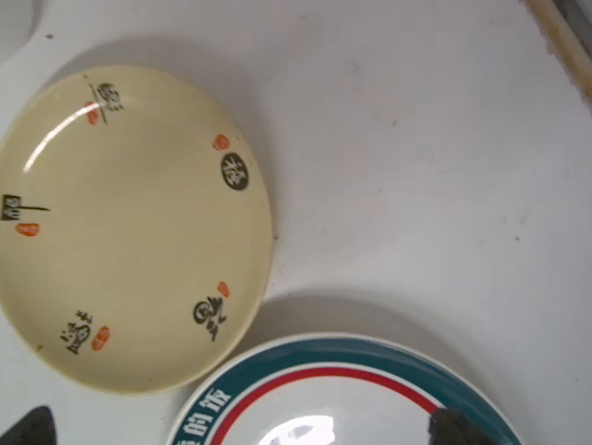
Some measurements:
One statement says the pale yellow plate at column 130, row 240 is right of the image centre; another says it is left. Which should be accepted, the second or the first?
The second
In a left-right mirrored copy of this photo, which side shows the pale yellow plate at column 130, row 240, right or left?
Right
